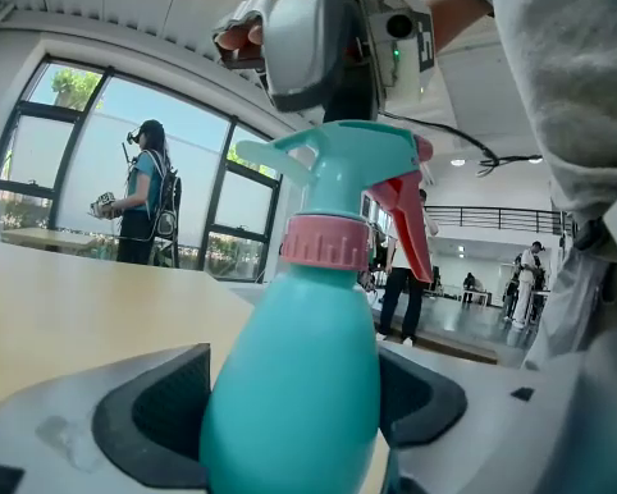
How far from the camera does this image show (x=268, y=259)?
2.881 metres

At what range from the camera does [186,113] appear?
6.069 feet

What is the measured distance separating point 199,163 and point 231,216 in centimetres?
81.2

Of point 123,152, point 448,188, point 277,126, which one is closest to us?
point 123,152

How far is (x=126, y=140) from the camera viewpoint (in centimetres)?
141.9

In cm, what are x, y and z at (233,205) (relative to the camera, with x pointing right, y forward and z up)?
(-99.6, 243.8, 56.8)

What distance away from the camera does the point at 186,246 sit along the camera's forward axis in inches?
81.30

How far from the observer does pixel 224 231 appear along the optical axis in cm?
238.7

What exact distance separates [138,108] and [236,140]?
1.294 meters

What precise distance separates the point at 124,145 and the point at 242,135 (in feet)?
4.994

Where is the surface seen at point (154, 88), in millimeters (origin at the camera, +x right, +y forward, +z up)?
(-1768, 1492, 1939)

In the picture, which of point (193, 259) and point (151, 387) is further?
point (193, 259)

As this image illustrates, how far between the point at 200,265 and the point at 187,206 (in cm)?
75.6

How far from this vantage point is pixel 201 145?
81.05 inches

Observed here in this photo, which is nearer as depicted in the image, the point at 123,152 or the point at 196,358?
the point at 196,358

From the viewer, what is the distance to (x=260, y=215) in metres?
2.760

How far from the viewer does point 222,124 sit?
2.203 meters

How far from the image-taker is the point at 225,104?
1.982m

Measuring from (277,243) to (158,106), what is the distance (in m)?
2.409

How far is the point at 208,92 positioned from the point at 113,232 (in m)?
1.939

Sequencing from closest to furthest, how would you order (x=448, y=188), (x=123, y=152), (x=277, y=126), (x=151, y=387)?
(x=151, y=387)
(x=123, y=152)
(x=277, y=126)
(x=448, y=188)

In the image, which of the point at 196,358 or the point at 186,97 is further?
the point at 186,97

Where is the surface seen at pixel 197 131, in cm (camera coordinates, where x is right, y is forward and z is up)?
(-135.8, 199.4, 149.2)
